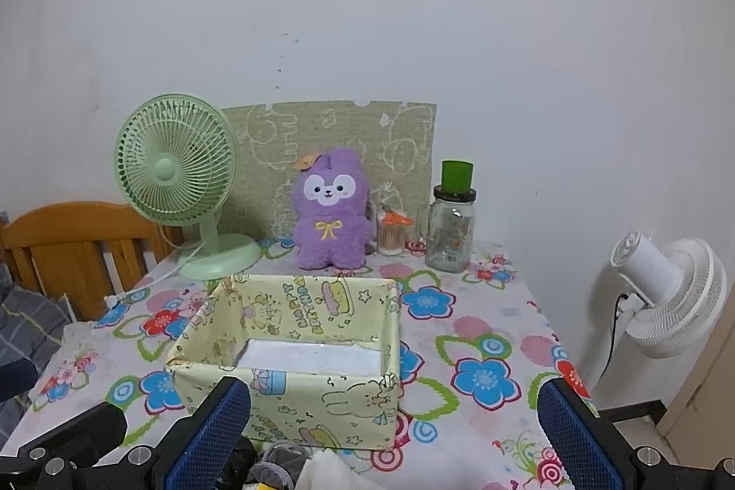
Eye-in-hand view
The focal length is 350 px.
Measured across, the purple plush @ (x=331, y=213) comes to 12.5 centimetres.
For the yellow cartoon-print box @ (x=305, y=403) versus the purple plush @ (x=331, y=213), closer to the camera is the yellow cartoon-print box.
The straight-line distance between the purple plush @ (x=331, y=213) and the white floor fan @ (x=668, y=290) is 69.1 centimetres.
